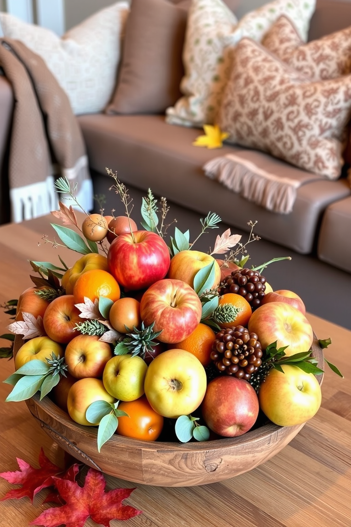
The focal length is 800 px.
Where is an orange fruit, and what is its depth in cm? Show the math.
Pixel: (96, 286)
Edges: (73, 288), (118, 285)
Span in the image = sqrt((118 - 73)**2 + (288 - 285)**2) = 45 px
Actual span ~ 5.9 cm
Distance = focal length * actual span / span in the image = 800 * 5.9 / 45 = 104.9 cm
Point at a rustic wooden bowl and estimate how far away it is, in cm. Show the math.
Pixel: (165, 453)
Edges: (41, 426), (278, 451)
Span in the image = sqrt((278 - 41)**2 + (451 - 426)**2) = 238 px
Actual span ~ 29.1 cm
Distance = focal length * actual span / span in the image = 800 * 29.1 / 238 = 97.8 cm
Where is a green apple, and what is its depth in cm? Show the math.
Pixel: (175, 383)
Edges: (170, 417), (180, 349)
Span in the image = sqrt((180 - 170)**2 + (417 - 349)**2) = 69 px
Actual span ~ 8.3 cm
Distance = focal length * actual span / span in the image = 800 * 8.3 / 69 = 96.2 cm
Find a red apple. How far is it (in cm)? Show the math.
Pixel: (281, 327)
Edges: (252, 313), (312, 341)
Span in the image = sqrt((312 - 252)**2 + (341 - 313)**2) = 66 px
Actual span ~ 8.7 cm
Distance = focal length * actual span / span in the image = 800 * 8.7 / 66 = 105.5 cm
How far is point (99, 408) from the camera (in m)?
0.982
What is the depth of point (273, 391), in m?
1.006
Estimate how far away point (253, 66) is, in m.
2.387
